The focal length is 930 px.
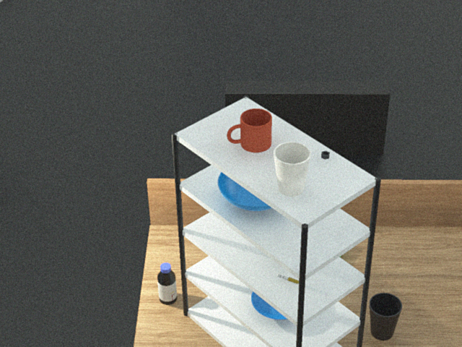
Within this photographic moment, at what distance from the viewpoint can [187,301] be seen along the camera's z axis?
2642mm

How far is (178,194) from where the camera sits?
2.388m

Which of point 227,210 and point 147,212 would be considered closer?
point 227,210

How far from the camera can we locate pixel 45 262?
403.0 centimetres

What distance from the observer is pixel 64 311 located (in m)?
3.806

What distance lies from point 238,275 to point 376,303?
477 mm

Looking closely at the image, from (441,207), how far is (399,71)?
89.37 inches

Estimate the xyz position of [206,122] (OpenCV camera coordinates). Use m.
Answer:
(-0.060, -0.126, 2.311)

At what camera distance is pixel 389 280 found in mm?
2776

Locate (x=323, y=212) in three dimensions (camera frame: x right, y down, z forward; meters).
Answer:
(0.202, 0.085, 2.045)

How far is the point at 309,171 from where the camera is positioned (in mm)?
2155

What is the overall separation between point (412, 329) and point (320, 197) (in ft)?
2.418

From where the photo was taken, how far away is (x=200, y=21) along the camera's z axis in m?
5.627

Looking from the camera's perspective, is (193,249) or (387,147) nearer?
(193,249)

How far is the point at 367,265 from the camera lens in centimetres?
229.7

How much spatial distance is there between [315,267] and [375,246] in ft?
2.623

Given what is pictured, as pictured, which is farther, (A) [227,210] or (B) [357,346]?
(B) [357,346]
